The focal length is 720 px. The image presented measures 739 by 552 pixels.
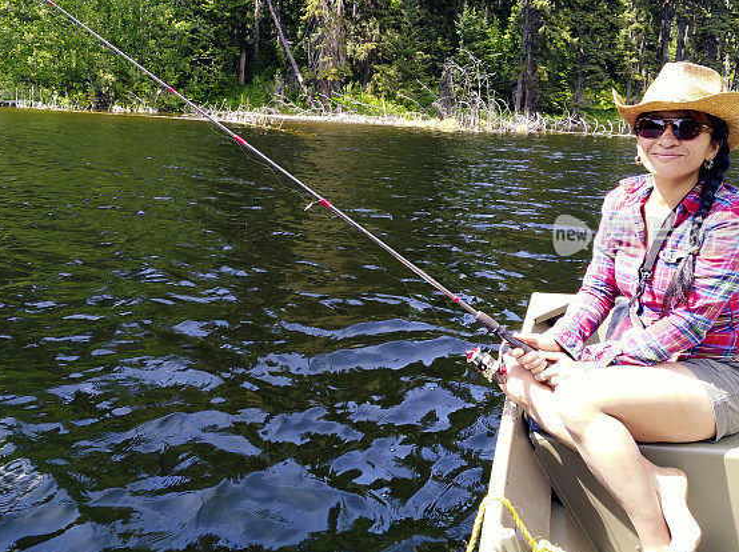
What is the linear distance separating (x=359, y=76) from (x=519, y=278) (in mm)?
35562

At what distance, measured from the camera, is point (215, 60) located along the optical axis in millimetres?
41999

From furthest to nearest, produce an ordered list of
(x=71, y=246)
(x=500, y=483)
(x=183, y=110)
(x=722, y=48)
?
(x=722, y=48) → (x=183, y=110) → (x=71, y=246) → (x=500, y=483)

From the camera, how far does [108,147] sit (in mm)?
19410

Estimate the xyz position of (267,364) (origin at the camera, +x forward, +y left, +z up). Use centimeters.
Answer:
(581, 82, -71)

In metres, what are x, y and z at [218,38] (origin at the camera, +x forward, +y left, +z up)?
(42.12, 9.08, 14.29)

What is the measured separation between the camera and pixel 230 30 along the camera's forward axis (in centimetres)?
4266

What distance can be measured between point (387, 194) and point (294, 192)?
1.81 metres

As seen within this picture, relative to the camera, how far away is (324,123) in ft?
114

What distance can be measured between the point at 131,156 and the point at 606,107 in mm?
34425

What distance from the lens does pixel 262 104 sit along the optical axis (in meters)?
40.8

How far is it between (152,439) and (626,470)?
2846 millimetres

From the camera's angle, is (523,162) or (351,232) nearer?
(351,232)

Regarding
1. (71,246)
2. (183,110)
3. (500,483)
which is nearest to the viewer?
(500,483)

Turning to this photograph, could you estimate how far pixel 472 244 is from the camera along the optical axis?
33.5ft

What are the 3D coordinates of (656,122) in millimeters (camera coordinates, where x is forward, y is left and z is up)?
(3371, -1306, 706)

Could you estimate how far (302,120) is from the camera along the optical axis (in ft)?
118

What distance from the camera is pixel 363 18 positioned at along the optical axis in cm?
3973

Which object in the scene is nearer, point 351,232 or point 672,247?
point 672,247

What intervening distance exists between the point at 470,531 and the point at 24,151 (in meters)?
16.8

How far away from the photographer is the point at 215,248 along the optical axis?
362 inches

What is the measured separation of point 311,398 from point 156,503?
5.34 ft

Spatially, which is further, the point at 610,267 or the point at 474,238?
the point at 474,238
